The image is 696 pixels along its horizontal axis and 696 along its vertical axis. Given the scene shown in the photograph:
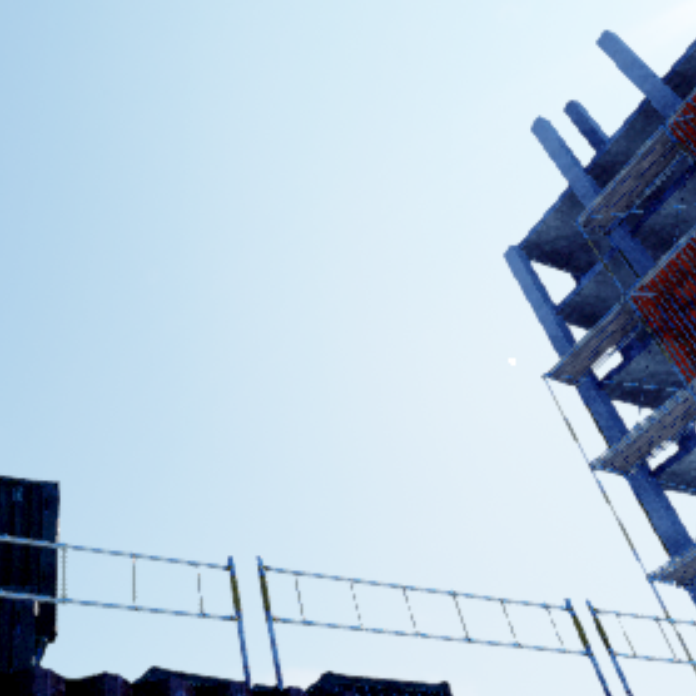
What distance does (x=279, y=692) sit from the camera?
612 cm

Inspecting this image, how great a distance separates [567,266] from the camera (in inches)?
1501

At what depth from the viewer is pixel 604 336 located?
29765 mm

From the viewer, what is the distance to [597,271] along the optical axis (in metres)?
32.8

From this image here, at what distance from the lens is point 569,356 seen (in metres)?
30.1

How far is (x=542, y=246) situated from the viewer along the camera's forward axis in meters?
36.9

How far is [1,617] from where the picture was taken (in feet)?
28.9

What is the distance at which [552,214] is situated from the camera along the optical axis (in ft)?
117

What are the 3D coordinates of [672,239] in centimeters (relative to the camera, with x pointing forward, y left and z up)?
(3247, -1131, 386)

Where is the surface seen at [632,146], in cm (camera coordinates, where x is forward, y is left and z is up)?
(3412, -1041, 766)

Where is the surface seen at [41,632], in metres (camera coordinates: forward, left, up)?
(10.31, 4.26, -3.95)

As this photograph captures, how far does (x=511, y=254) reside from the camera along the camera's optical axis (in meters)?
36.6
